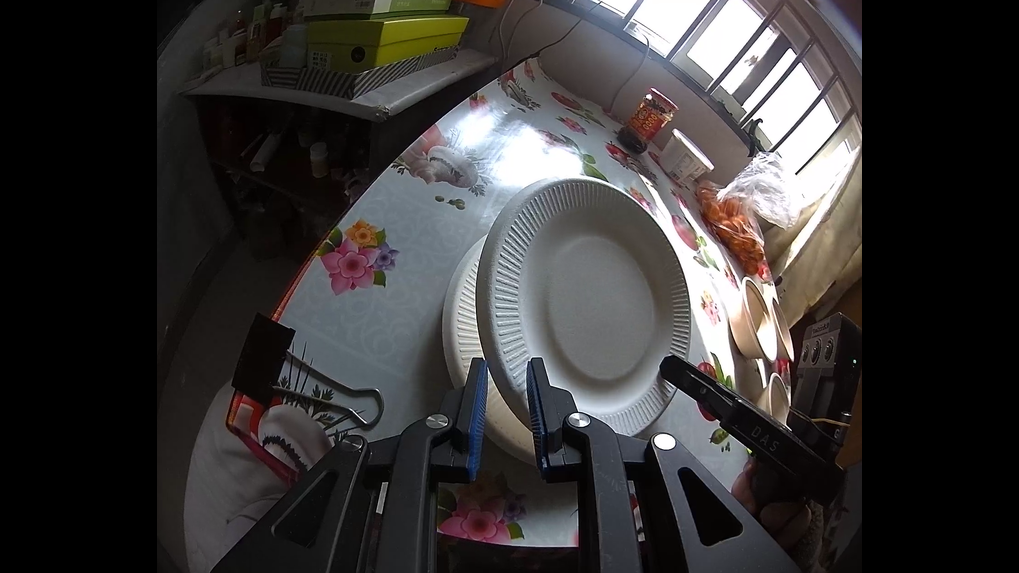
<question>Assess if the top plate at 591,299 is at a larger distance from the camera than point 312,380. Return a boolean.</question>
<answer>true</answer>
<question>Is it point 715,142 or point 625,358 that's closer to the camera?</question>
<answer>point 625,358</answer>
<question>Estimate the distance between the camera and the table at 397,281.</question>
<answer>6.7 inches</answer>
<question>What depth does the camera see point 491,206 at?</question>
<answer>9.2 inches</answer>
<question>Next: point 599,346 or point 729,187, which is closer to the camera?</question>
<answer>point 599,346</answer>
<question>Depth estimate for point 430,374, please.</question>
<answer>5.9 inches</answer>
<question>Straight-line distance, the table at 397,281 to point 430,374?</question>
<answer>2.5 inches</answer>
